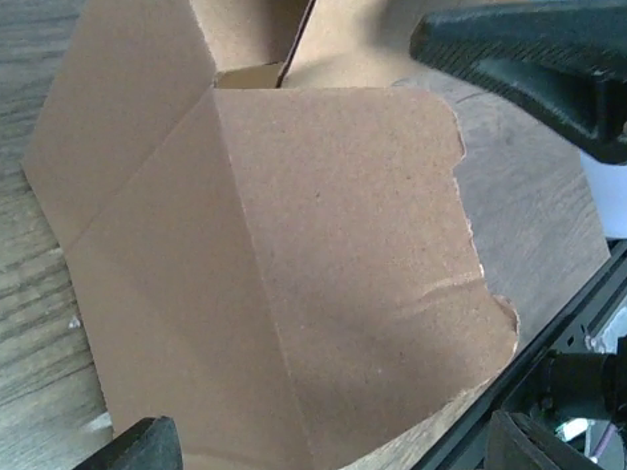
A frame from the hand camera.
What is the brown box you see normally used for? It is normally used for packing, storing or shipping things.
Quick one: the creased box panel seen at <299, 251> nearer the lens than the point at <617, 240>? Yes.
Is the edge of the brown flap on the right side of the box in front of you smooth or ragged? It is ragged, with torn and uneven parts along it.
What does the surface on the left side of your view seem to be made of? It seems to be made of wood, or something with a wood-grain finish.
